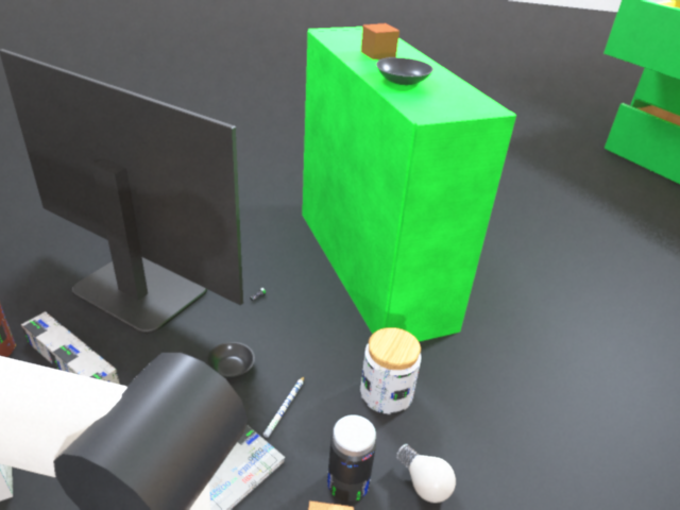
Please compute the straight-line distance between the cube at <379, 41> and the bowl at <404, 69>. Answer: I'd say 3.2 inches.
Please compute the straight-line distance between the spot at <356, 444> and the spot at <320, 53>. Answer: I'd say 28.3 inches.
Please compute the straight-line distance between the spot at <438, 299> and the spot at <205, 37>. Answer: I'd say 78.0 inches.
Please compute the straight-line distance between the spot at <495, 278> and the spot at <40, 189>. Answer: I'd say 37.4 inches.
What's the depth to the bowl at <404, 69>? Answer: That's 37.1 inches.
